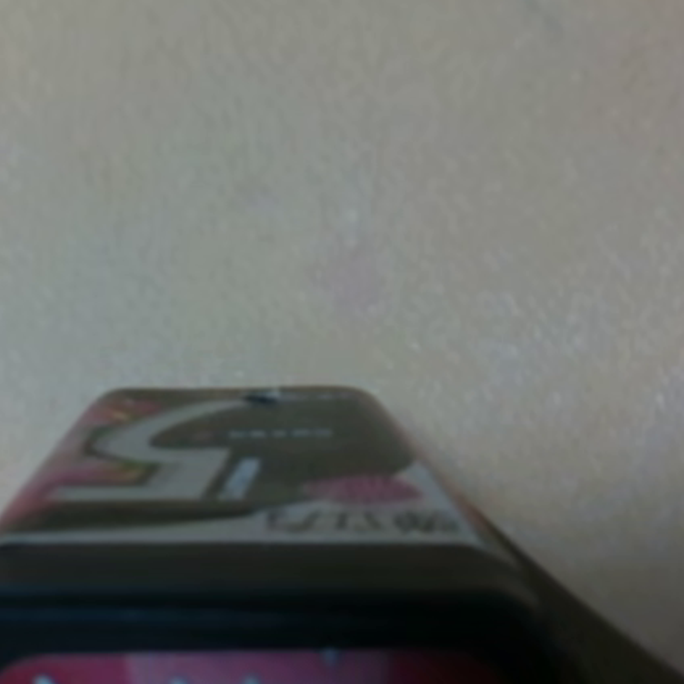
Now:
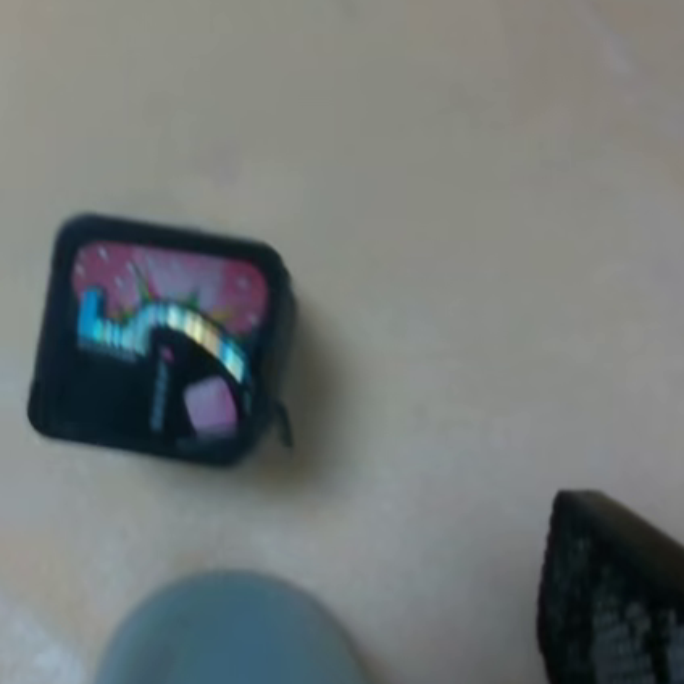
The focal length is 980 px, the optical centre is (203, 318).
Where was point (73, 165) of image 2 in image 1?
[125, 265]
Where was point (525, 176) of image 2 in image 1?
out of view
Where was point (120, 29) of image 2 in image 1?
[197, 53]
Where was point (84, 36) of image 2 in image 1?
[141, 64]
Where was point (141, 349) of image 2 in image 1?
out of view
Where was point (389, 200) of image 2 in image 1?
[632, 315]
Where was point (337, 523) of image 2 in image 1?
out of view
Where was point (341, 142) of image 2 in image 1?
[553, 224]
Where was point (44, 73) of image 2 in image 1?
[79, 124]
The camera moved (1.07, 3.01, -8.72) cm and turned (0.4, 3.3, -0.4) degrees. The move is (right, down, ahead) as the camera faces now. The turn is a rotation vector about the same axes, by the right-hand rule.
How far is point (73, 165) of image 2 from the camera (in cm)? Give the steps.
Match in image 1: (125, 265)
Lens distortion: small
Without the rotation = (125, 265) rotated by (-0.4, -3.3, 0.4) degrees = (68, 271)
Parallax in y = 271 - 165 = 106 px
Pixels from centre = 271 - 318 = -47 px
Depth = (focal length × move down - pixels from centre × move ahead) / parallax = (980 × 3.01 - (-47) × (-8.72)) / 106 = (2949.8 - 409.84) / 106 = 2539.96 / 106 = 24.0 cm
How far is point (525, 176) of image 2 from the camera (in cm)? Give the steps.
Match in image 1: out of view, so can't triangulate
Depth by eye ≈ 24.1 cm
